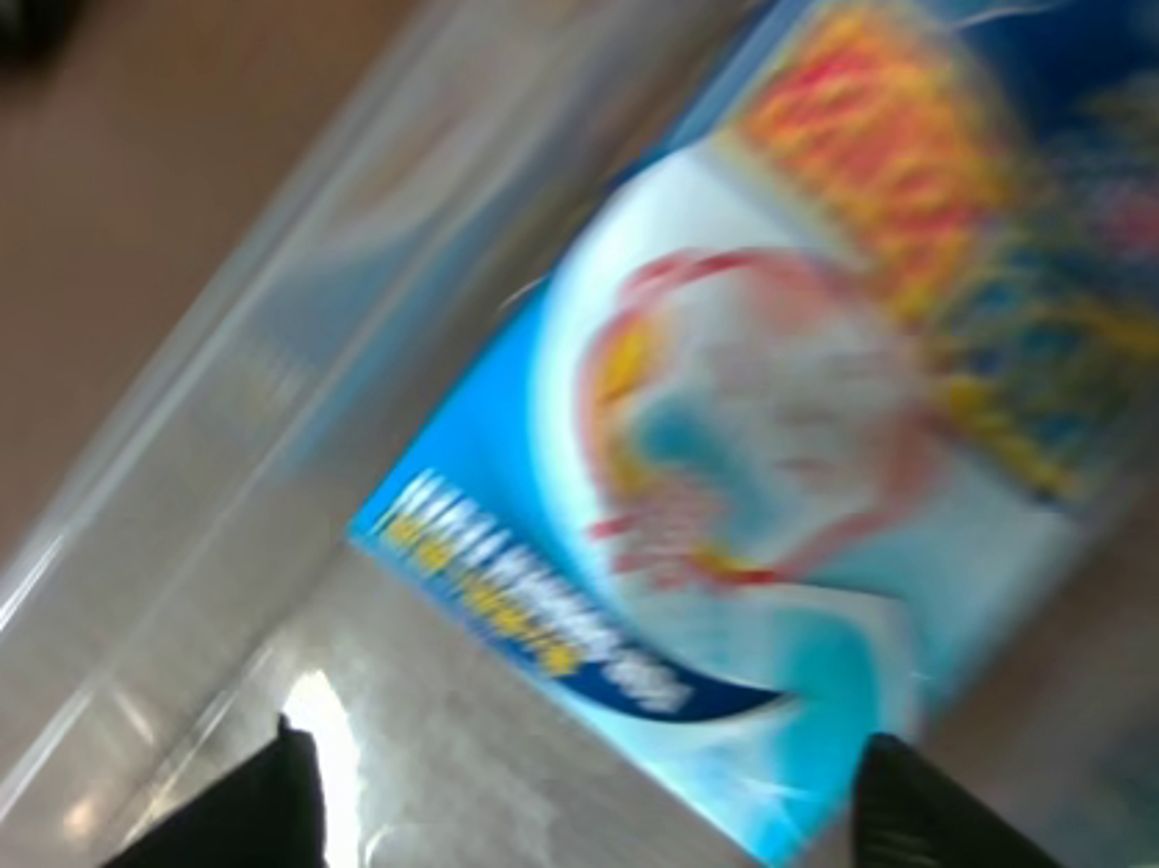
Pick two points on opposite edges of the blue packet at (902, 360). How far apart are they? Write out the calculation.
True size ≈ 10.0 cm
Edge pixels: (655, 150), (1087, 518)
Apparent size = √((1087 - 655)² + (518 - 150)²) = 567 px
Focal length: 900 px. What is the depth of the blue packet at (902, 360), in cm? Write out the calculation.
Depth = focal length × true size / apparent size = 900 × 10.0 / 567 = 15.9 cm
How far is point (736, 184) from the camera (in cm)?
15.7
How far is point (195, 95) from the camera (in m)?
0.196
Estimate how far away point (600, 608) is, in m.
0.162
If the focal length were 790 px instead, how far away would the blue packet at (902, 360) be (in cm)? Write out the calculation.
Depth = focal length × true size / apparent size = 790 × 10.0 / 567 = 13.9 cm
